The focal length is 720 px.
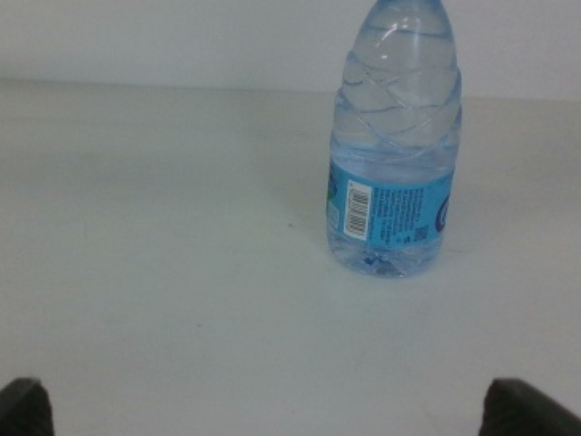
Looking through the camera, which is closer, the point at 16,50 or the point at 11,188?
the point at 11,188

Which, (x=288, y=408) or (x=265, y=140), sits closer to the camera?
(x=288, y=408)

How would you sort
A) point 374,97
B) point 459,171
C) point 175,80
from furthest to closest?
point 175,80 > point 459,171 > point 374,97

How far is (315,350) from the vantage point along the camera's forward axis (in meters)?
0.346

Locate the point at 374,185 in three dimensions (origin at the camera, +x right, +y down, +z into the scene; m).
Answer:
(0.041, -0.016, 0.361)

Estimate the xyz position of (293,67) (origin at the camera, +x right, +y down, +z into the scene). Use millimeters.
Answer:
(2, -130, 627)

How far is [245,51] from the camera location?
2.037 ft

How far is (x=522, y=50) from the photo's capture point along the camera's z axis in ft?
2.004

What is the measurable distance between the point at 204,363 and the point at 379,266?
112 mm

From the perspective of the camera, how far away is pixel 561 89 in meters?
0.627

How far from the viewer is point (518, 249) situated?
42.9 centimetres

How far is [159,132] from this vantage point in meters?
0.555

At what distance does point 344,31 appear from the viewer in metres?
0.609

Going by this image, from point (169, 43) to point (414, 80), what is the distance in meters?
0.342

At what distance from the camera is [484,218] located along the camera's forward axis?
1.499ft

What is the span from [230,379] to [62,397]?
75 mm

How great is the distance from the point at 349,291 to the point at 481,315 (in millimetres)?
67

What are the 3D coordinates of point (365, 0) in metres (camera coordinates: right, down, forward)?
(0.060, -0.176, 0.596)

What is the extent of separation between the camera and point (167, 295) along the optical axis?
0.378 meters

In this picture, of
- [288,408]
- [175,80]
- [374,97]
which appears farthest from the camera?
[175,80]

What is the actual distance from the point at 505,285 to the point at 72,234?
24.9cm

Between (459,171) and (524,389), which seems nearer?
(524,389)

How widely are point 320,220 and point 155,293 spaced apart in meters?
0.121
